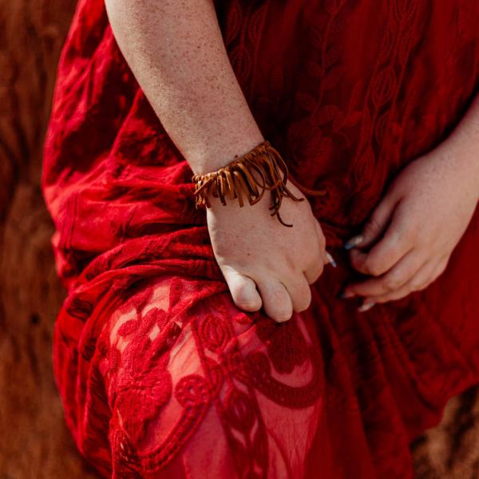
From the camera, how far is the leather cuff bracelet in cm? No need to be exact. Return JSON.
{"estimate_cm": 69}
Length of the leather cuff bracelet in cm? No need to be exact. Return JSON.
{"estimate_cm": 10}
